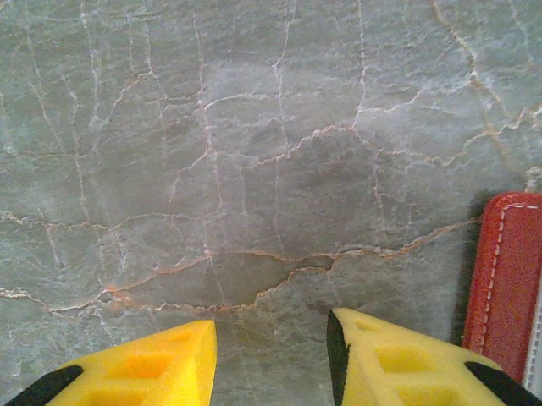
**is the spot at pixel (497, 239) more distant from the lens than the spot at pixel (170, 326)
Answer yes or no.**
No.

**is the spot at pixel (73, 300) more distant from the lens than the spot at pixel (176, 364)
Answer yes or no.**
Yes.

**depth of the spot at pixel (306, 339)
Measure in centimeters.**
Roughly 9.8 centimetres.

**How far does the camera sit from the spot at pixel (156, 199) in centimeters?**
The spot at pixel (156, 199) sits about 10.3 centimetres away.

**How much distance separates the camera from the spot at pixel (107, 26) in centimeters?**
About 10.1 centimetres.

